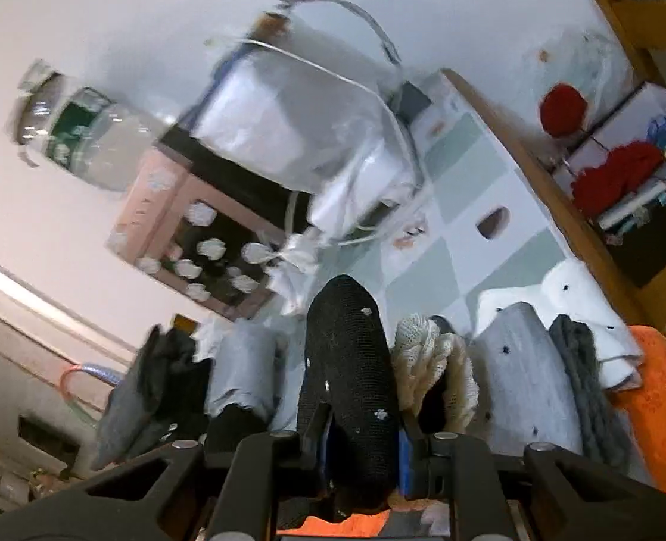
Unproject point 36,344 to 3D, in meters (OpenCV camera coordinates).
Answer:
(-2.171, 0.485, 2.678)

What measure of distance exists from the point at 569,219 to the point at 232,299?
27.80 inches

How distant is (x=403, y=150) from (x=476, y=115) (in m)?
0.112

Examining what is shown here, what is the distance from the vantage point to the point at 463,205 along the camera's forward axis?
0.451m

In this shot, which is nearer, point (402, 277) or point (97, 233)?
point (402, 277)

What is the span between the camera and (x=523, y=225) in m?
0.347

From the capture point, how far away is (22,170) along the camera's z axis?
973mm

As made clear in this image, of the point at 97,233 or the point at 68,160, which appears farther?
the point at 97,233

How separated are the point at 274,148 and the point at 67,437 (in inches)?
160.97

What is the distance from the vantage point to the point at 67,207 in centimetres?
104.8

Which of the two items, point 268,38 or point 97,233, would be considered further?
point 97,233

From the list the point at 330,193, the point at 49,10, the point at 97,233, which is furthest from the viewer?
the point at 97,233

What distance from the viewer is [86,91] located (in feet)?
2.473

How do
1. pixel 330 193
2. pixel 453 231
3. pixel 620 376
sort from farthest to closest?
pixel 330 193 → pixel 453 231 → pixel 620 376

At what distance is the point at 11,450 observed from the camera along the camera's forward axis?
3.615 m

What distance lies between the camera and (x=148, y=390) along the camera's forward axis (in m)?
0.572

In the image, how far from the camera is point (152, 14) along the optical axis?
0.749 metres

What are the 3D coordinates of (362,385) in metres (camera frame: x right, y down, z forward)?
(0.008, 0.034, 0.126)

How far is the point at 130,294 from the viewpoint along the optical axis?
1.216m

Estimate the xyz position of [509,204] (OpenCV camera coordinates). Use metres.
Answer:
(0.159, -0.062, 0.379)

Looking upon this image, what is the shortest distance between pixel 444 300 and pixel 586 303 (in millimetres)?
192

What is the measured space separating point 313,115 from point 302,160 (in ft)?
0.209

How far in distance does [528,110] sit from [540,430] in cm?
82.3
